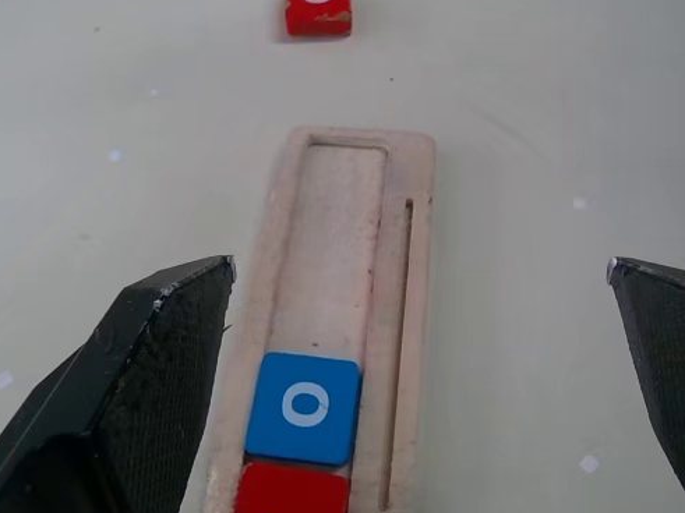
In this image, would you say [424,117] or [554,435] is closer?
[554,435]

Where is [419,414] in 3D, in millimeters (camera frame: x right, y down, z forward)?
(24, 50, 174)

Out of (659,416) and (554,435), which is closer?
(659,416)

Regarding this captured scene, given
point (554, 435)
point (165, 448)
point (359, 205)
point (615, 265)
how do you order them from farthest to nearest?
point (359, 205), point (554, 435), point (615, 265), point (165, 448)

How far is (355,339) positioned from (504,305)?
0.173ft

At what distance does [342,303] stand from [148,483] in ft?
0.402

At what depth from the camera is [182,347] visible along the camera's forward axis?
80 mm

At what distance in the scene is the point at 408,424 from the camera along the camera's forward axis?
170mm

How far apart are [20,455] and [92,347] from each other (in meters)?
0.014

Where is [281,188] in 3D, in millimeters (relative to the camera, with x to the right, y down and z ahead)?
(-23, -26, 211)

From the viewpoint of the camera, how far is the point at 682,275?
82 millimetres

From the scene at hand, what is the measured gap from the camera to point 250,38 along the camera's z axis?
252mm

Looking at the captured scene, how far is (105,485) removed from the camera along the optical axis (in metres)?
0.062

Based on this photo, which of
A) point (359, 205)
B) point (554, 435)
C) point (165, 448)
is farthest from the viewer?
point (359, 205)

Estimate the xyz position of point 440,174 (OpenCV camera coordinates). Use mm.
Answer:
(38, -32, 213)

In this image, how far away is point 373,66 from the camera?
24.1cm

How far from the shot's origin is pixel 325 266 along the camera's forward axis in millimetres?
196

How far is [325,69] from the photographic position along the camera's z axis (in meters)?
0.241

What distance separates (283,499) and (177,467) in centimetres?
8.8

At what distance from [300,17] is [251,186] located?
0.087 m

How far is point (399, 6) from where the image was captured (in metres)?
0.258

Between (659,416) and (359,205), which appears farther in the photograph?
(359,205)

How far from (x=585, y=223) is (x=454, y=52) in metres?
0.100
